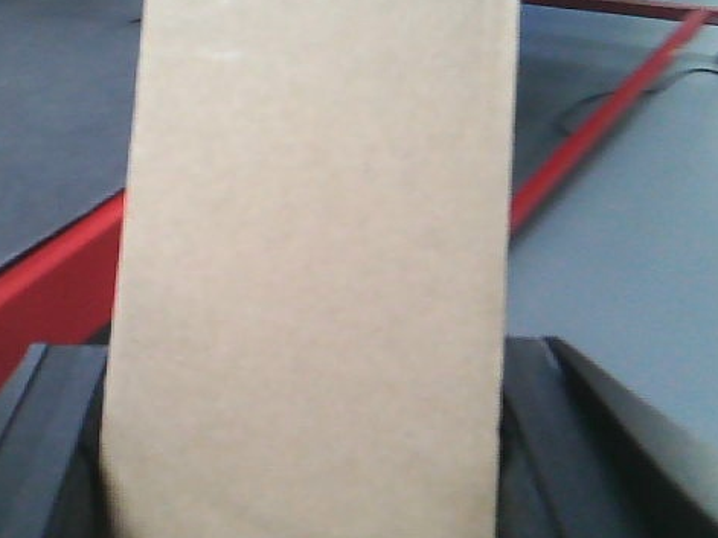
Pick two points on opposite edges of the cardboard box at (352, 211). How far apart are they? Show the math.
Real size ≈ 4.7 cm
Opposite edges: (126, 200), (506, 219)
Size in pixels = √((506 − 126)² + (219 − 200)²) = 380 px
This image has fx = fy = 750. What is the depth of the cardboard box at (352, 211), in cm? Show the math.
Distance = focal length × real size ÷ size in pixels = 750 × 4.7 ÷ 380 = 9.3 cm
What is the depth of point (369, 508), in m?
0.085
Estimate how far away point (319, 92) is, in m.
0.092
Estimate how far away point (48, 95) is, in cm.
101.2
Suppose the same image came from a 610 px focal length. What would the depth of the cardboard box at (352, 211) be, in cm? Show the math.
Distance = focal length × real size ÷ size in pixels = 610 × 4.7 ÷ 380 = 7.5 cm
